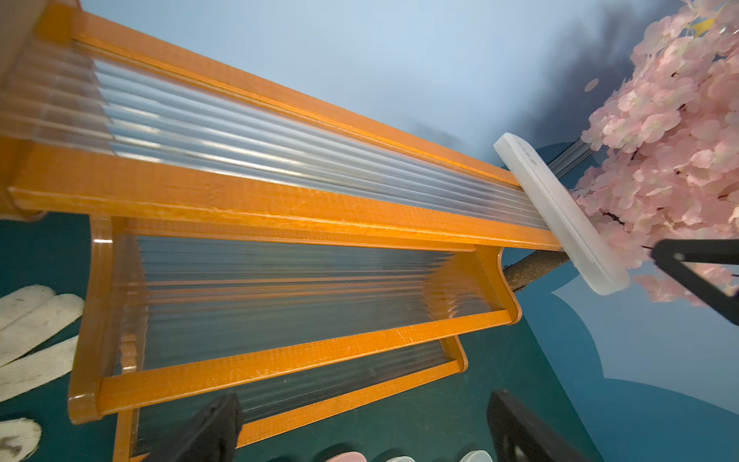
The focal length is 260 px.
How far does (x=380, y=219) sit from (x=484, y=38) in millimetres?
379

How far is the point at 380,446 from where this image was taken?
0.364 meters

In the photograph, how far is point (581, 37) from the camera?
403mm

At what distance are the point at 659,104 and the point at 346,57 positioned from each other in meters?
0.418

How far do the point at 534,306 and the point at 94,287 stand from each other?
2.829 feet

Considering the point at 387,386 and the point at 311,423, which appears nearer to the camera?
the point at 311,423

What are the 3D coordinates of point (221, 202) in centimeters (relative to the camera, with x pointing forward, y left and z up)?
(10.3, 5.7, 1.7)

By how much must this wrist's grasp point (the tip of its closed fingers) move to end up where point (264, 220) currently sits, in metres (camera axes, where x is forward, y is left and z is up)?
(0.017, 0.044, 0.062)

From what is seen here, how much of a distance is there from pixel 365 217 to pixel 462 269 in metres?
0.312

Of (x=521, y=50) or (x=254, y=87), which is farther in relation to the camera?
(x=521, y=50)

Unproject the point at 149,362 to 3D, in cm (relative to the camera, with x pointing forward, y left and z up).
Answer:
(17.6, 14.7, -7.2)

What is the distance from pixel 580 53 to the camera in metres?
0.426

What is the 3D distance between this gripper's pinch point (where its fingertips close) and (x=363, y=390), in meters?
0.309

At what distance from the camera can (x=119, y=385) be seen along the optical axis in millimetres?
158

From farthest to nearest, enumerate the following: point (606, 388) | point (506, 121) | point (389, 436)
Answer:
point (606, 388) → point (506, 121) → point (389, 436)

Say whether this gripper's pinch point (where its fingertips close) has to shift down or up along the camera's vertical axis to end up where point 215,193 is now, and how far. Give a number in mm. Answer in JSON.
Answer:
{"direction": "up", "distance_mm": 71}

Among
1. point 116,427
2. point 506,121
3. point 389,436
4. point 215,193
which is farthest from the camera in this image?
point 506,121

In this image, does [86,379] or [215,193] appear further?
[86,379]

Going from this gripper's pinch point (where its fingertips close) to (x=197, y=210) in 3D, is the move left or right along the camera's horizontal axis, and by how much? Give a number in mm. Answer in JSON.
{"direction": "left", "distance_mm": 63}

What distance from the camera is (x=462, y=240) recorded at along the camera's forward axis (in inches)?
7.47

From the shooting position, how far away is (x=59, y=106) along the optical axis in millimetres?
92

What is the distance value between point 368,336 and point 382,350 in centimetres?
2.1

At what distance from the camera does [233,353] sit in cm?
20.3

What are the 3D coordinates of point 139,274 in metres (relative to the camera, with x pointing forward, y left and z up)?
(0.196, 0.171, -0.018)

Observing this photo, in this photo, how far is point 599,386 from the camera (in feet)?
1.996

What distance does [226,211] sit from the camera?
0.337 feet

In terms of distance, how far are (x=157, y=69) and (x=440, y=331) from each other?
32.1 centimetres
